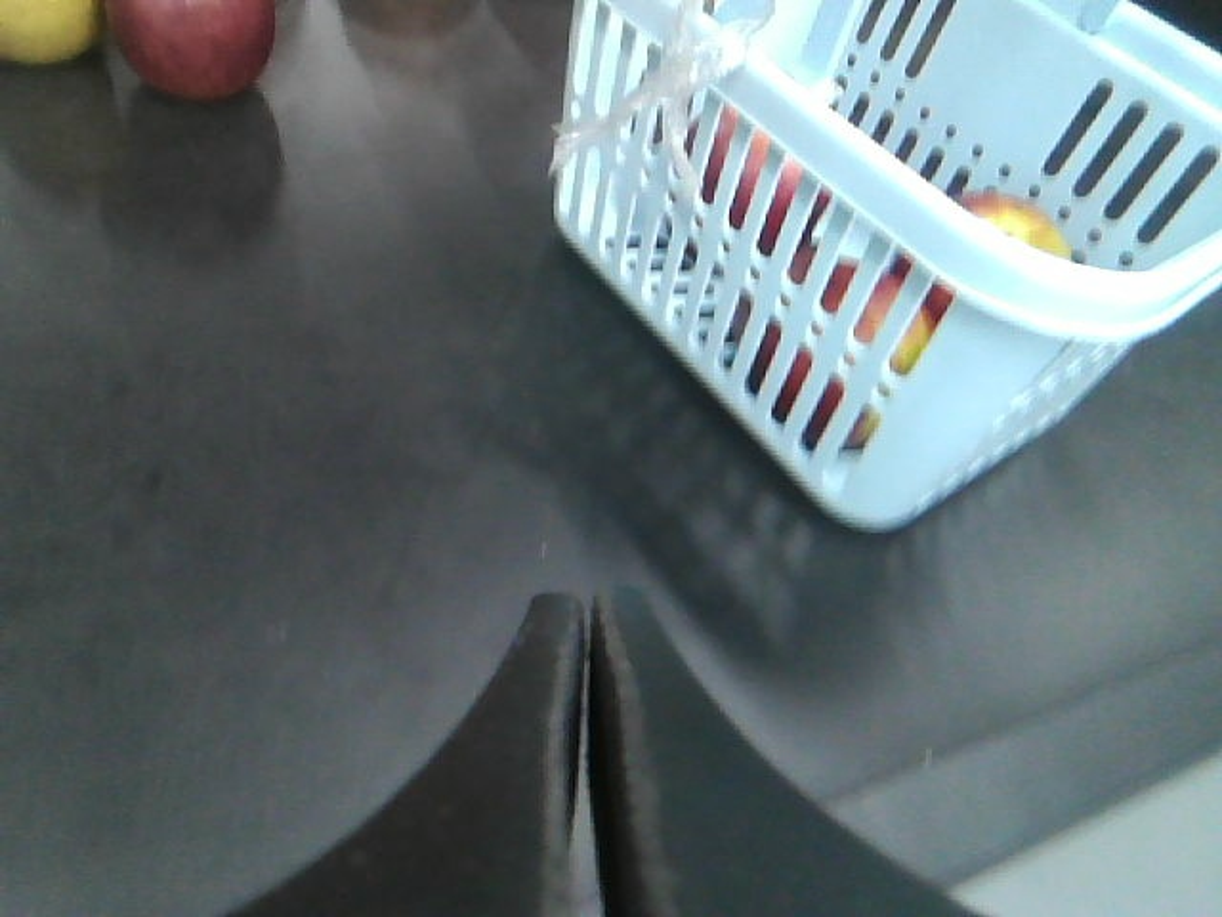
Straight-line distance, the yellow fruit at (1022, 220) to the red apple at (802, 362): 12.3 cm.
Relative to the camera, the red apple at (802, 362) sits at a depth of 35.6 cm.
